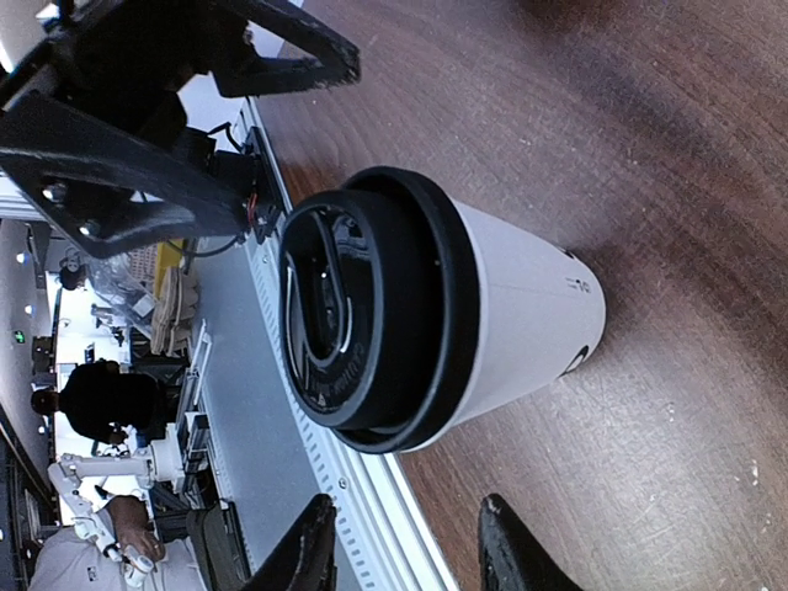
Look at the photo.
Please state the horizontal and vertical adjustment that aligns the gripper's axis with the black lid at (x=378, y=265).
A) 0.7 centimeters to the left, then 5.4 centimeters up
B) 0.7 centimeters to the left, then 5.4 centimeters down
A)
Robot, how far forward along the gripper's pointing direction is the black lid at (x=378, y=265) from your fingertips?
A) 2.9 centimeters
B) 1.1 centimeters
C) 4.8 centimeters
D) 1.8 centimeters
A)
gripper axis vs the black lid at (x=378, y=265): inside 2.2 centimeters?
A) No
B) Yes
A)
